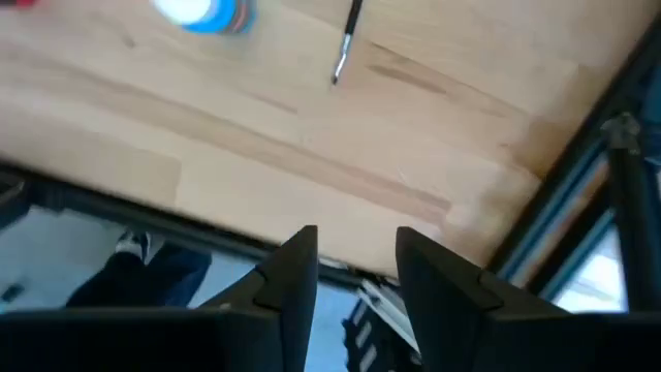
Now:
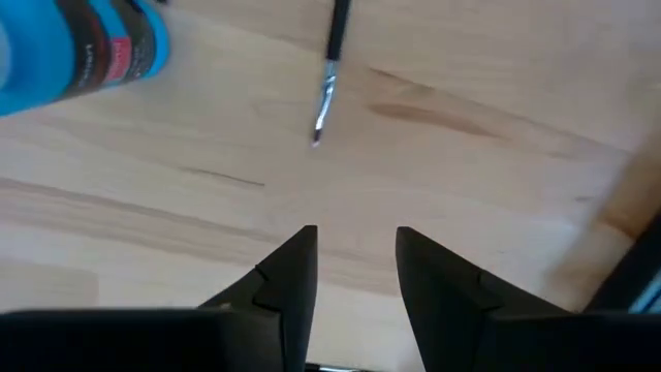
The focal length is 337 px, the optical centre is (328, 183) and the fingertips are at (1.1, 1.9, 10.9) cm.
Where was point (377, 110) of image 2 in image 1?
[372, 69]
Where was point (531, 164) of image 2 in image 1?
[469, 116]
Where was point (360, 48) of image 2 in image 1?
[367, 29]
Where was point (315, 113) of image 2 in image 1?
[335, 66]
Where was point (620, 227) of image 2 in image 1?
[531, 170]
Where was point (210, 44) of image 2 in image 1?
[277, 18]
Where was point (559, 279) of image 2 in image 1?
[490, 205]
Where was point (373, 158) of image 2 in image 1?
[368, 101]
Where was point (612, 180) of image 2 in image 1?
[523, 134]
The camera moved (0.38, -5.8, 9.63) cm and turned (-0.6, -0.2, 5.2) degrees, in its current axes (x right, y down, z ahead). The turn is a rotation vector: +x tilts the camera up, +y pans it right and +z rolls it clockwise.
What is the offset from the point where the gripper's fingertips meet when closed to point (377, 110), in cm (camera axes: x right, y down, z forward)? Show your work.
Match in image 1: (372, 69)
Lens distortion: small
Without the rotation = (372, 69) rotated by (0.6, 0.2, -5.2) degrees = (363, 61)
Shift in y = 61 - 110 = -49 px
Pixels from centre = 61 - 183 = -122 px
Depth = (focal length · move down - pixels from centre · move ahead) / shift = (337 · (-5.8) - (-122) · 9.63) / (-49) = (-1954.6 - (-1174.86)) / (-49) = -779.74 / (-49) = 15.9 cm
Right of the camera = (x - centre x) · depth / focal length = (377 - 328) · 15.9 / 337 = 2.3 cm
Down from the camera = (y - centre y) · depth / focal length = (110 - 183) · 15.9 / 337 = -3.4 cm
Offset = (right, down, depth) - fingertips = (2.3, -3.4, 15.9) - (1.1, 1.9, 10.9) = (1.2, -5.3, 5.0) cm
Is that point where the fingertips would close? no
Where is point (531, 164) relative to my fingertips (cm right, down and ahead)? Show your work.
Match in image 1: (469, 116)
Lens distortion: small
Without the rotation = (469, 116) rotated by (0.6, 0.2, -5.2) degrees = (464, 100)
Shift in x = 464 - 531 = -67 px
Pixels from centre = 464 - 328 = 136 px
Depth = (focal length · move right - pixels from centre · move ahead) / shift = (337 · 0.38 - 136 · 9.63) / (-67) = (128.06 - 1309.68) / (-67) = -1181.62 / (-67) = 17.6 cm
Right of the camera = (x - centre x) · depth / focal length = (531 - 328) · 17.6 / 337 = 10.6 cm
Down from the camera = (y - centre y) · depth / focal length = (164 - 183) · 17.6 / 337 = -1.0 cm
Offset = (right, down, depth) - fingertips = (10.6, -1.0, 17.6) - (1.1, 1.9, 10.9) = (9.5, -2.9, 6.7) cm
Is that point where the fingertips would close? no
